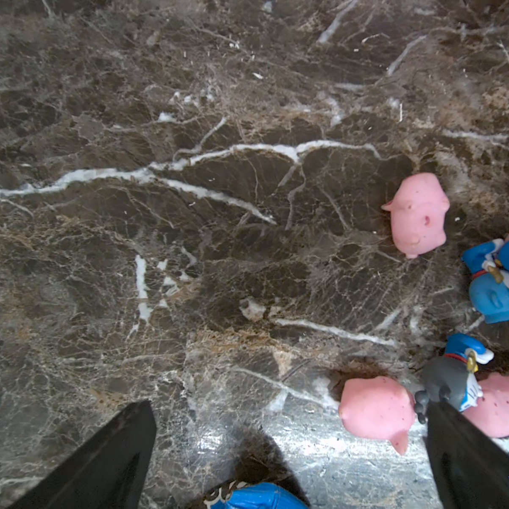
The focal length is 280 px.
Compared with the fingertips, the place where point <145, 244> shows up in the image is higher.
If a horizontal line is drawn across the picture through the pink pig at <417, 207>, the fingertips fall below it.
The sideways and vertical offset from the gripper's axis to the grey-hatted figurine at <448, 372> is 9.1 cm right and 4.0 cm down.
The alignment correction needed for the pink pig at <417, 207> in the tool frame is 7.6 cm right and 3.5 cm up.
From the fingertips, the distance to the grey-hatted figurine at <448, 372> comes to 11.2 cm.
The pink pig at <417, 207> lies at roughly 16.7 cm from the camera.
